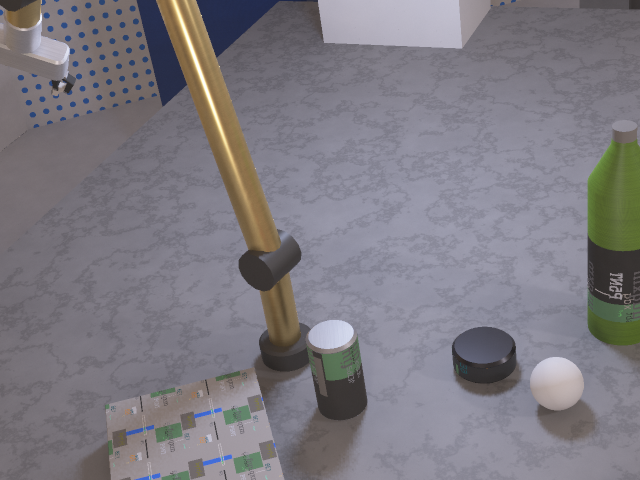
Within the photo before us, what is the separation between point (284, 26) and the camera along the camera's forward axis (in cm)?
255.2

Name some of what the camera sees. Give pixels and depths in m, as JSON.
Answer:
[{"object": "ball", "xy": [556, 383], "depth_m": 1.305}, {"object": "bottle", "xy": [615, 240], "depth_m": 1.340}]

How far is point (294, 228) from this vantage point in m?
1.790

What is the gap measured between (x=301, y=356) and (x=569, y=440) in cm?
38.3

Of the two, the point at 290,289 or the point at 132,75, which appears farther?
the point at 132,75

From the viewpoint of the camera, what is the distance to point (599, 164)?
4.357ft

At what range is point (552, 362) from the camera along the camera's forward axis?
1322mm

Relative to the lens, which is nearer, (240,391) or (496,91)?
(240,391)

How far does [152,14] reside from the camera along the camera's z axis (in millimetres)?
2888

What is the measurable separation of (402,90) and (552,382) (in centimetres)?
99.7

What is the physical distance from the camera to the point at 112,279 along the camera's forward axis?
1.738m

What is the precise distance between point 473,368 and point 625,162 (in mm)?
328

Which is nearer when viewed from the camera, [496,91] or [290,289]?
[290,289]

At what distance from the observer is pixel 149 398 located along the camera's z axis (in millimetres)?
1386

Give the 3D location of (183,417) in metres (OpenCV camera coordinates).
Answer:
(-0.173, 0.225, 1.346)

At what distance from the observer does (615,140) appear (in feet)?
4.257

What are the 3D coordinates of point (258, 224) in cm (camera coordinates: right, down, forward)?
(-8.0, -2.0, 137.1)

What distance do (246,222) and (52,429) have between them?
39.9 cm
